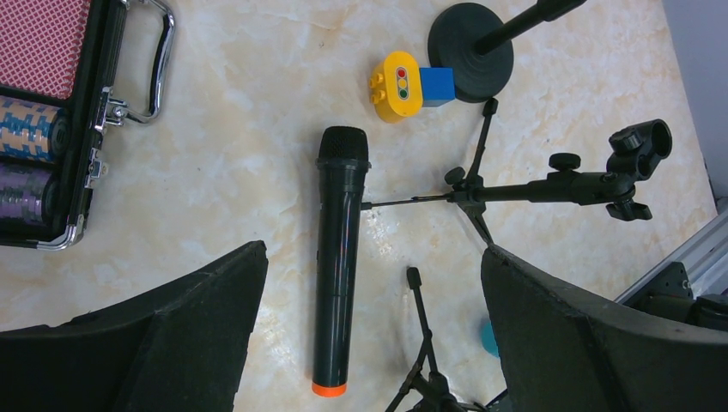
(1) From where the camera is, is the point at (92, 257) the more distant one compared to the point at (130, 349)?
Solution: yes
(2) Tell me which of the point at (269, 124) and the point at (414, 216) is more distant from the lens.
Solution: the point at (414, 216)
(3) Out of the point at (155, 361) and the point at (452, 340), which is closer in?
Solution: the point at (155, 361)
